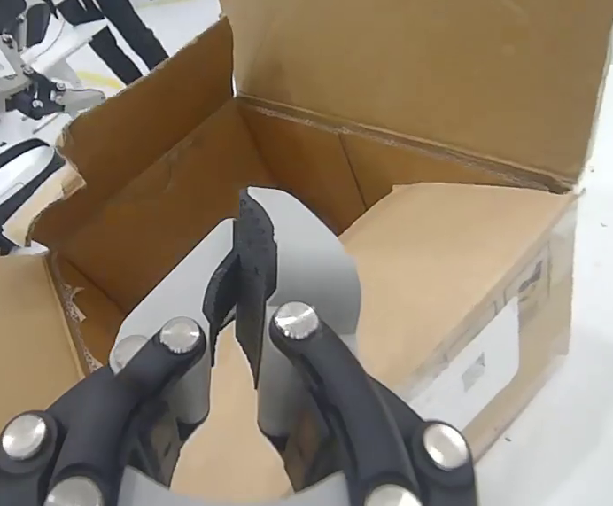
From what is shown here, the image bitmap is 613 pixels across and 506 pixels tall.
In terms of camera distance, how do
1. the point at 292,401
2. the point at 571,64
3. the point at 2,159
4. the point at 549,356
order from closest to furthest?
the point at 292,401 < the point at 571,64 < the point at 549,356 < the point at 2,159

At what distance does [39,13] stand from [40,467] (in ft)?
1.753

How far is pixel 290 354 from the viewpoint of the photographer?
81 millimetres

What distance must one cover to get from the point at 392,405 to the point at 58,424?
2.29 inches

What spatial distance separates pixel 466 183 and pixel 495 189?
19 millimetres

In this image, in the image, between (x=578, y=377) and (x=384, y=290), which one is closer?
(x=384, y=290)

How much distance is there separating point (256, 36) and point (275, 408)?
313 millimetres

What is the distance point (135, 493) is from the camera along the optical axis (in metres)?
0.059

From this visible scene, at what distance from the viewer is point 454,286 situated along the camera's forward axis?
20.2 cm

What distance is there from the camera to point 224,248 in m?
0.110

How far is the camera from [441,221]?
0.232 meters

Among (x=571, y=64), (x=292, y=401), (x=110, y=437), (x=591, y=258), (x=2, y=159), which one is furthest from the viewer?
(x=2, y=159)

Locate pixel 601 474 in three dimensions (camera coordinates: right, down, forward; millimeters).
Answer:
(170, 128, 266)

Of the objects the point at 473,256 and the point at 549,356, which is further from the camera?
the point at 549,356

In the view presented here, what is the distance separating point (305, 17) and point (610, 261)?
288mm

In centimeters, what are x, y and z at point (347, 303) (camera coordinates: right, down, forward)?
(0.8, 1.1, 9.6)

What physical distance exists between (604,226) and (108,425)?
0.398 m

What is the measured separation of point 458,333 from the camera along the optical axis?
193mm

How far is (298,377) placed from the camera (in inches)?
3.23

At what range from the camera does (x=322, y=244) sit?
0.324 feet

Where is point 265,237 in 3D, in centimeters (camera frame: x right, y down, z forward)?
(-1.1, -0.3, 10.0)

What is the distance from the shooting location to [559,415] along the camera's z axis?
0.293 metres

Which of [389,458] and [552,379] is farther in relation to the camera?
[552,379]
